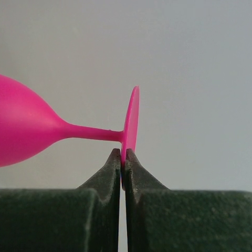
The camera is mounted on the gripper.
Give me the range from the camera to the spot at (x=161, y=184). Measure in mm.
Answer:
85 millimeters
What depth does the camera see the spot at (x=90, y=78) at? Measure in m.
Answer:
0.353 meters
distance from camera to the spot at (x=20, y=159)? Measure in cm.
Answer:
15.9 centimeters
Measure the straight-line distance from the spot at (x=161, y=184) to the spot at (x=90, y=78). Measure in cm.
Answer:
29.8 centimeters
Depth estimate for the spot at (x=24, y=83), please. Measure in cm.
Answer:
37.4 centimeters
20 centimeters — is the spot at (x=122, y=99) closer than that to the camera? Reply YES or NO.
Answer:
NO
